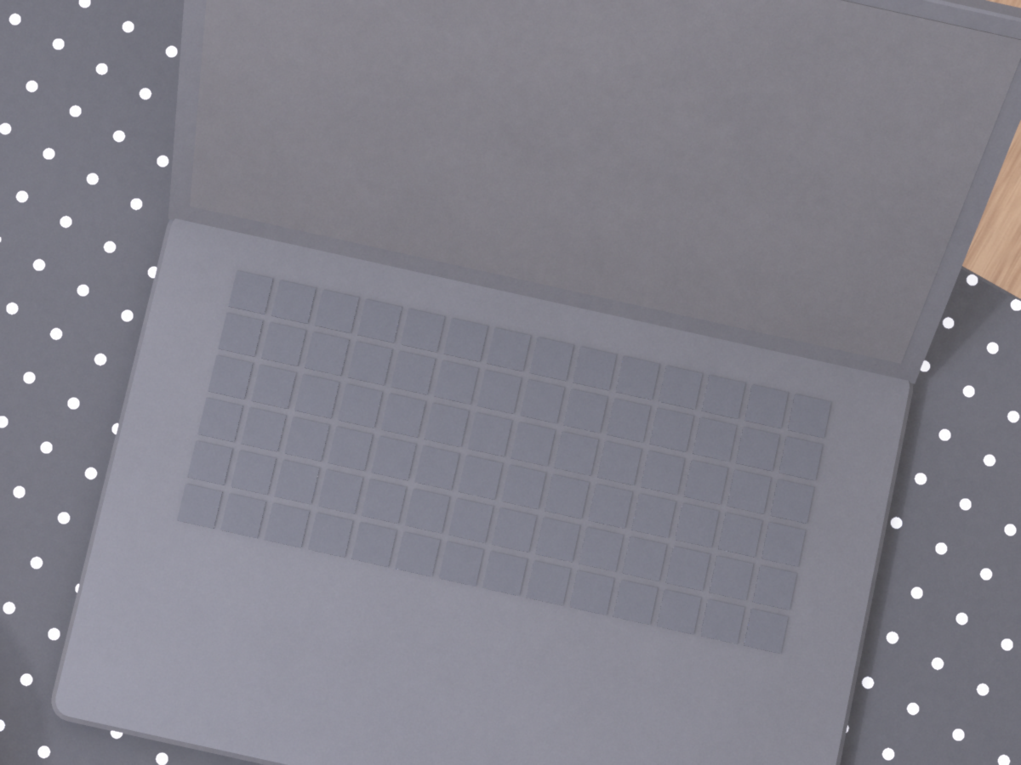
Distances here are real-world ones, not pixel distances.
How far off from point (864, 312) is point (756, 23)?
0.524 ft

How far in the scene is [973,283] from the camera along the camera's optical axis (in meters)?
1.153

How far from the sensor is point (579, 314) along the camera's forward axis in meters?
1.132

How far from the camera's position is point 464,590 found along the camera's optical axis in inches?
43.76

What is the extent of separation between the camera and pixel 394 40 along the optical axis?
103.8cm

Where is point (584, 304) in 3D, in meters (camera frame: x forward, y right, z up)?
(1.130, 0.032, 0.034)

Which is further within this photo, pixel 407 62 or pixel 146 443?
pixel 146 443

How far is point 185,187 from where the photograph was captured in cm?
111.7

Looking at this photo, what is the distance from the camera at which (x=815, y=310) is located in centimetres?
111.0

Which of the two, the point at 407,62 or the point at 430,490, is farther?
the point at 430,490

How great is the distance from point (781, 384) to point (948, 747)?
171mm

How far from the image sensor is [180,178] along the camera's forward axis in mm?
1114

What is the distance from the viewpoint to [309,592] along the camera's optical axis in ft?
3.638

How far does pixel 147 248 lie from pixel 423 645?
0.695 ft

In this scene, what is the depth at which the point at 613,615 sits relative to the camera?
1.111 m

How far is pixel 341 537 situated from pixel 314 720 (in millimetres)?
78

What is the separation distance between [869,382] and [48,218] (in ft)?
1.195

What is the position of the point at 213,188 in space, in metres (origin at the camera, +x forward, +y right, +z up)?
(1.114, -0.126, 0.083)

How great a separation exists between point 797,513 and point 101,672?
0.303 m

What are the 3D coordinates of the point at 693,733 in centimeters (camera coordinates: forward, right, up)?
(110.6, 7.8, -14.9)
